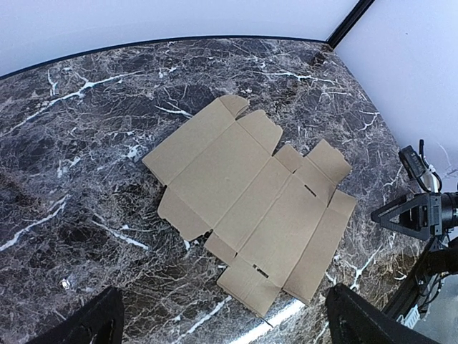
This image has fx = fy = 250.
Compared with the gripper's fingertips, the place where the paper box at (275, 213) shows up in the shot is higher.
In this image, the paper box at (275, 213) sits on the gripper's right.
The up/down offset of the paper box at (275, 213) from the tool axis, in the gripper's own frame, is 0.129 m down.
